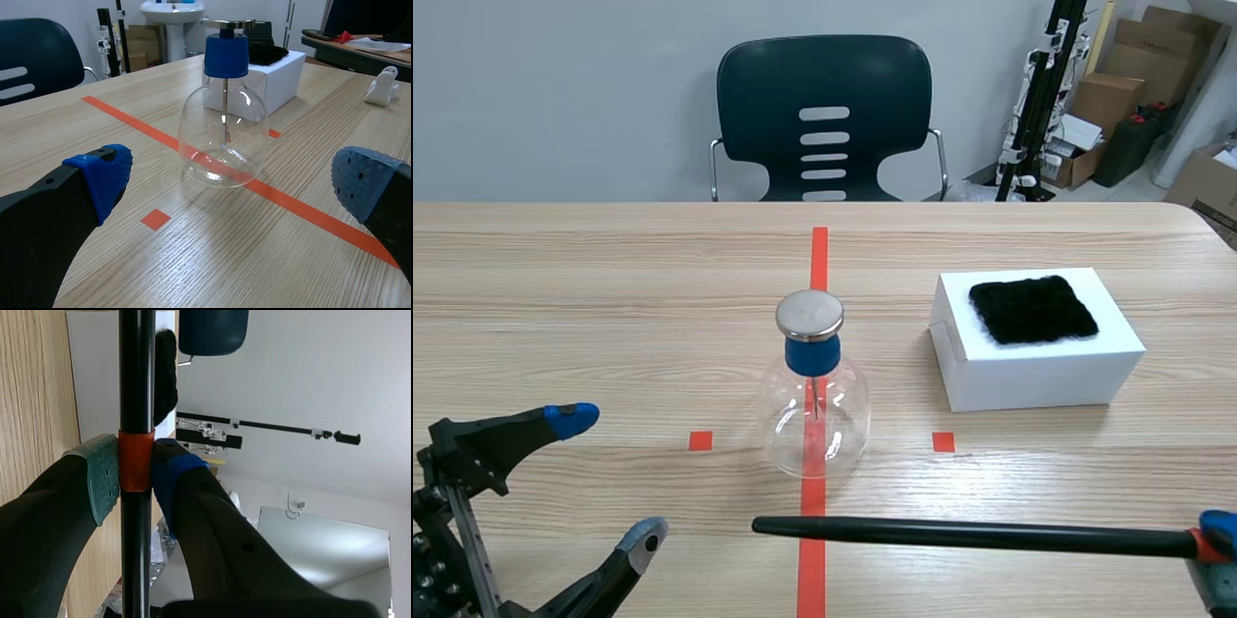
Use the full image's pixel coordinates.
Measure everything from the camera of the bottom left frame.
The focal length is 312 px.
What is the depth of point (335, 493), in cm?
239.7
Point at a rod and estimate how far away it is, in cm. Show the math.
Position in the image: (135, 347)
Edge pixels: (118, 441), (153, 441)
Apparent span = 153 − 118 = 35 px
Actual span ≈ 1.3 cm
Distance = focal length × actual span / apparent span = 312 × 1.3 / 35 = 11.6 cm
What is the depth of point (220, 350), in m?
1.046
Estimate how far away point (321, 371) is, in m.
1.418
